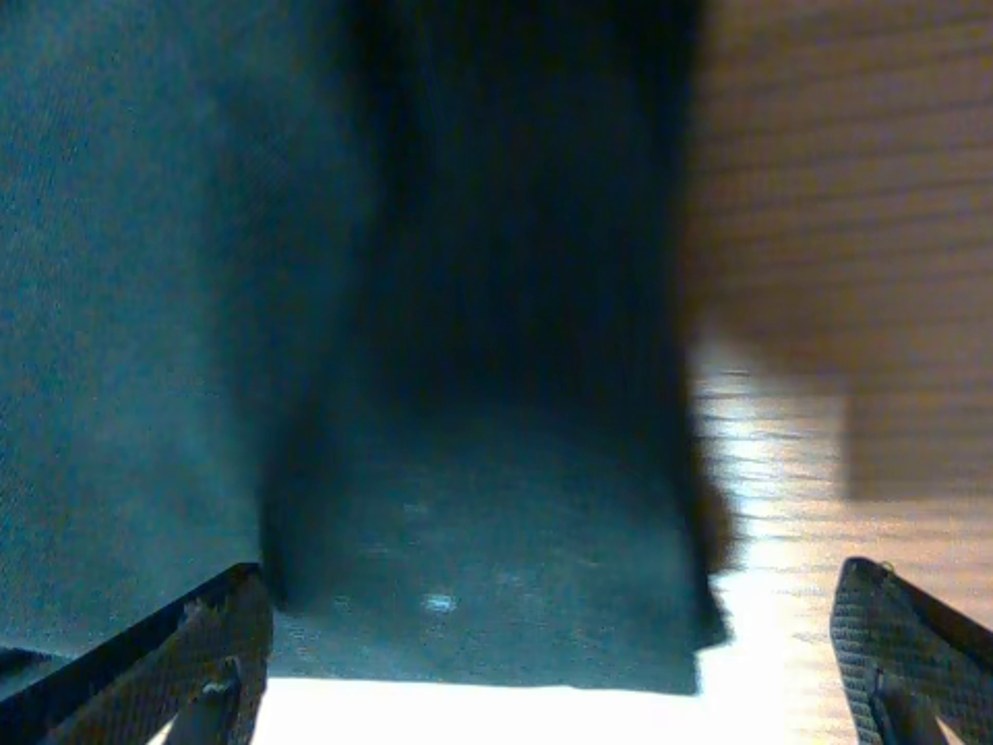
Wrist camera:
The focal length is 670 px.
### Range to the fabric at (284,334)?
About 10.8 cm

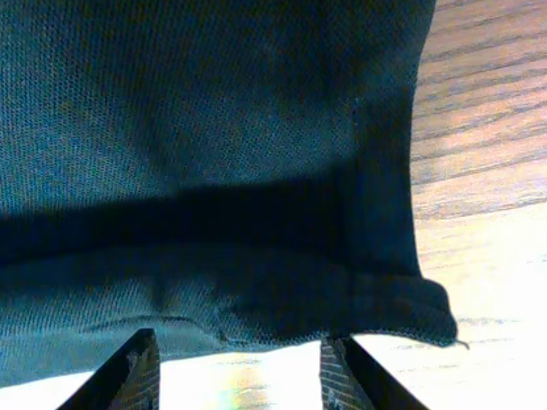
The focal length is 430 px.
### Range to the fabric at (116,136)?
About 10.9 cm

